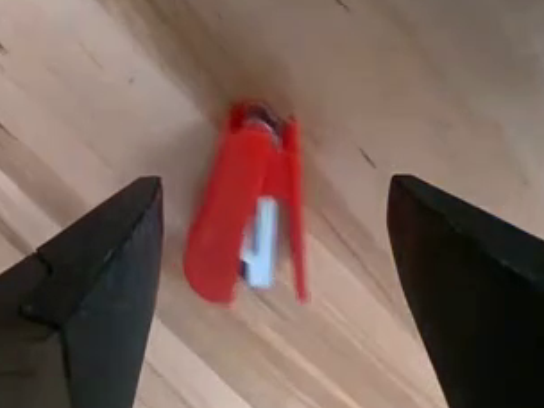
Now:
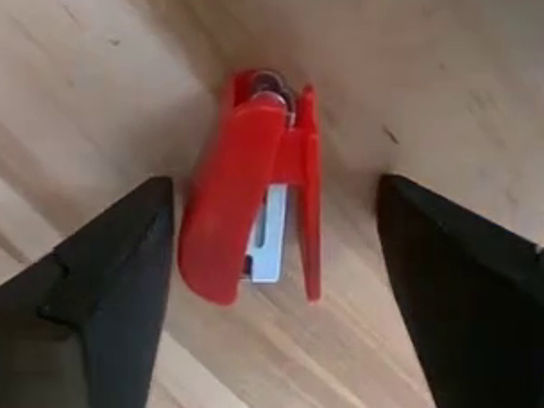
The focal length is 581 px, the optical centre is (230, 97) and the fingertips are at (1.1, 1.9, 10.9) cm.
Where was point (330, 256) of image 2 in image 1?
[316, 262]
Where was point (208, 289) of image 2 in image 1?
[210, 292]
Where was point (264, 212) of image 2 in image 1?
[257, 223]
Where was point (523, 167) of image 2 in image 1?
[482, 183]
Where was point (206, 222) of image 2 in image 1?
[207, 233]
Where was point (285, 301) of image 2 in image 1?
[278, 304]
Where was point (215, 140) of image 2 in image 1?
[215, 162]
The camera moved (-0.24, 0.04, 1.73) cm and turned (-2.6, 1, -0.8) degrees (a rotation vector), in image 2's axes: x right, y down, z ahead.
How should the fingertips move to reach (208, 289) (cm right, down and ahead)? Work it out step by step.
Same point in image 1: (210, 292)
Lens distortion: small
Without the rotation = (210, 292) rotated by (2.6, -1, 0.8) degrees = (198, 263)
Parallax in y = 263 − 289 = -26 px
Pixels from centre = 263 − 97 = 166 px
Depth = (focal length × move down − pixels from centre × move ahead) / parallax = (581 × 0.04 − 166 × 1.73) / (-26) = (23.24 − 287.18) / (-26) = -263.94 / (-26) = 10.2 cm
Right of the camera = (x − centre x) × depth / focal length = (208 − 230) × 10.2 / 581 = -0.4 cm
Down from the camera = (y − centre y) × depth / focal length = (289 − 97) × 10.2 / 581 = 3.4 cm
Offset = (right, down, depth) − fingertips = (-0.4, 3.4, 10.2) − (1.1, 1.9, 10.9) = (-1.5, 1.5, -0.7) cm
Would the fingertips close on that exact spot? maybe
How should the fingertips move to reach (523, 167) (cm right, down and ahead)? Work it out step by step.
Same point in image 1: (482, 183)
Lens distortion: small
Without the rotation = (482, 183) rotated by (2.6, -1, 0.8) degrees = (468, 159)
Parallax in x = 468 − 523 = -55 px
Pixels from centre = 468 − 230 = 238 px
Depth = (focal length × move right − pixels from centre × move ahead) / parallax = (581 × (-0.24) − 238 × 1.73) / (-55) = (-139.44 − 411.74) / (-55) = -551.18 / (-55) = 10.0 cm
Right of the camera = (x − centre x) × depth / focal length = (523 − 230) × 10.0 / 581 = 5.0 cm
Down from the camera = (y − centre y) × depth / focal length = (167 − 97) × 10.0 / 581 = 1.2 cm
Offset = (right, down, depth) − fingertips = (5.0, 1.2, 10.0) − (1.1, 1.9, 10.9) = (3.9, -0.7, -0.9) cm
Would the fingertips close on that exact spot? maybe
